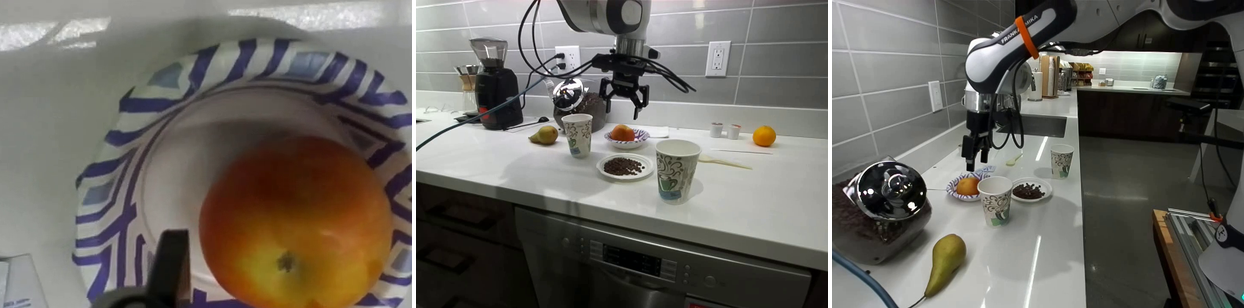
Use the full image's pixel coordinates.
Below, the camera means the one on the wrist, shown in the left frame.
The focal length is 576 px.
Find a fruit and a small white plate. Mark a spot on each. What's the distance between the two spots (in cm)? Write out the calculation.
Fruit: at (297, 226), depth ~ 20.4 cm
Small white plate: at (99, 194), depth ~ 20.4 cm
Difference across the image ~ 7.1 cm
Depth difference = 20.4 - 20.4 = 0.0 cm
Total distance = sqrt(difference across the image**2 + depth difference**2) = sqrt(7.1**2 + 0.0**2) = 7.1 cm
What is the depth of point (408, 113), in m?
0.218
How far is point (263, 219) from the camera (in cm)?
20.6
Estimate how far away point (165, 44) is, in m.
0.227
